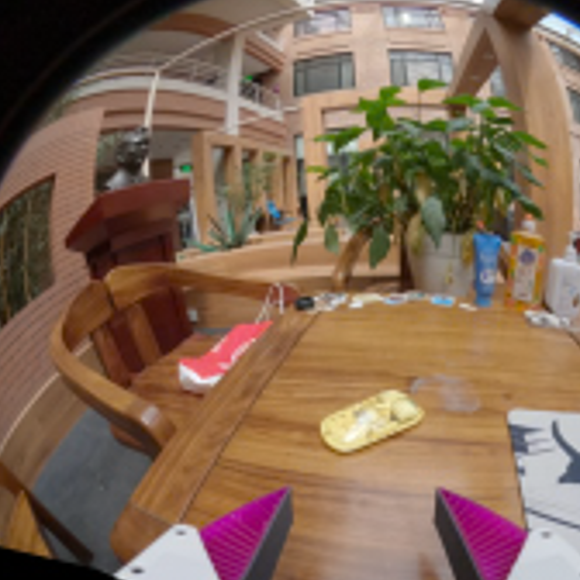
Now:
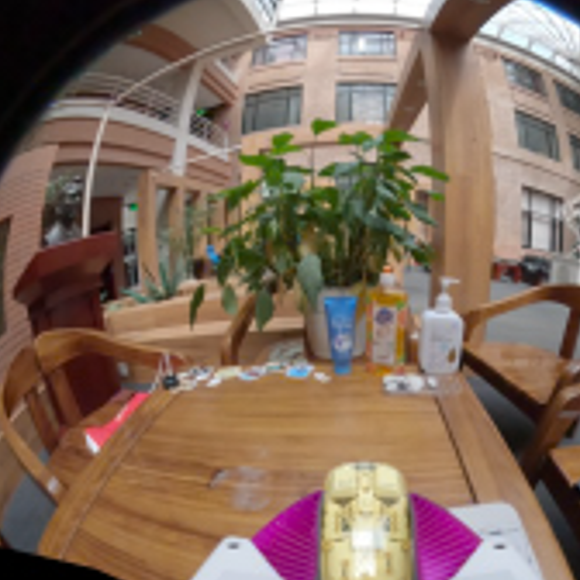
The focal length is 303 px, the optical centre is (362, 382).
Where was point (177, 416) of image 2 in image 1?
[329, 332]
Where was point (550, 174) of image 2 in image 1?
out of view
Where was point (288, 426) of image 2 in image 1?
[461, 343]
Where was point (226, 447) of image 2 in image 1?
[406, 358]
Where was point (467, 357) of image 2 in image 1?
hidden
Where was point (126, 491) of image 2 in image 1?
[292, 405]
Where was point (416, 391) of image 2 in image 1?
[556, 326]
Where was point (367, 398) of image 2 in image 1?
[518, 327]
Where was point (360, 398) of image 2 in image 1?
[512, 327]
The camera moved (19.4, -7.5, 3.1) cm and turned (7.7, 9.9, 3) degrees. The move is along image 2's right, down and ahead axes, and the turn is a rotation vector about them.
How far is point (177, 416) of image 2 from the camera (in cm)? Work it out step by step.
Same point in image 1: (329, 332)
Lens distortion: too large to triangulate
Depth by eye ~ 48.6 cm
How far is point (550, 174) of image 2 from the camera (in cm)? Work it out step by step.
Same point in image 1: out of view, so can't triangulate
Depth by eye ~ 538.3 cm
